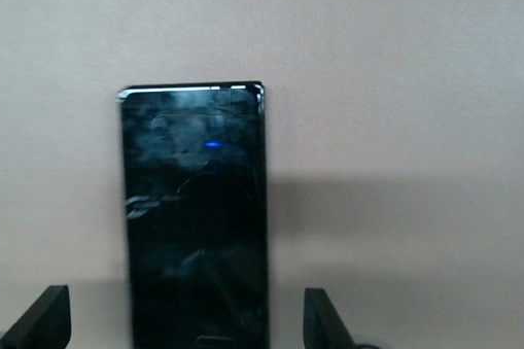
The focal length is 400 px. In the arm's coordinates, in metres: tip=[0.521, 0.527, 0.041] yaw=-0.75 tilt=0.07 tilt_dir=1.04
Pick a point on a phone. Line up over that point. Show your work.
Phone: pixel (195, 161)
Going straight down, the gripper lands at: (195, 268)
Gap right in the image ≈ 0.001 m
Gap up in the image ≈ 0.054 m
Image right, in the arm's axes = (cos(yaw), sin(yaw)) = (cos(-0.75), sin(-0.75)) = (0.732, -0.682)
Image up, in the arm's axes = (-sin(yaw), cos(yaw)) = (0.682, 0.732)
Move = gap right × image right + gap up × image up = 0.001 × (0.732, -0.682) + 0.054 × (0.682, 0.732) = (0.038, 0.039) m
Goal = tip + move = (0.521, 0.527) + (0.038, 0.039) = (0.559, 0.566) m
Length of the move = √(0.038² + 0.039²) = 0.054 m
Lined up before the move (within 0.02 m)? 0.054 ≥ 0.02, so no
